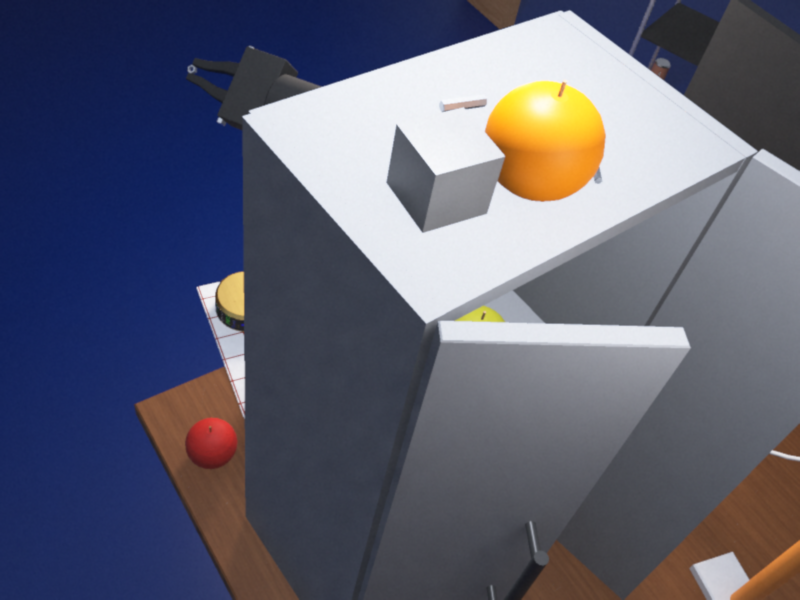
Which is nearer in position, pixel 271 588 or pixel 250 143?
pixel 250 143

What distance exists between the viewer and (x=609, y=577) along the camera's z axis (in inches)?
37.06

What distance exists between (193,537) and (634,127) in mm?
1315

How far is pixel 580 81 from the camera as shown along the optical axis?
0.585m

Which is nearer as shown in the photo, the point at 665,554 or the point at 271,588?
the point at 665,554

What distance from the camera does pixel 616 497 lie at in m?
0.857

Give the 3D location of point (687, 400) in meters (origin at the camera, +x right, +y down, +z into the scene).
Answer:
(0.251, 0.088, 0.716)

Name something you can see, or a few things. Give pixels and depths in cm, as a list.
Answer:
- block (443, 169): 43.6 cm

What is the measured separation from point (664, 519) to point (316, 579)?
351mm

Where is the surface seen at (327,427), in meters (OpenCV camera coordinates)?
(-0.054, 0.094, 0.607)

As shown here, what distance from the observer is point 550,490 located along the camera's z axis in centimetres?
56.6

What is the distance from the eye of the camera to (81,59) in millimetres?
2477

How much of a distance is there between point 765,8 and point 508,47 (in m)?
3.182

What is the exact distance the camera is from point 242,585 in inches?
35.44

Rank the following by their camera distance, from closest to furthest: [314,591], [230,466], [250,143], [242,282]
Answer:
[250,143]
[314,591]
[230,466]
[242,282]

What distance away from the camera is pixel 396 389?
485mm

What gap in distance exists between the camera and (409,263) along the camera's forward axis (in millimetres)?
450

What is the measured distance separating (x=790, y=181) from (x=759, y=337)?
13.5cm
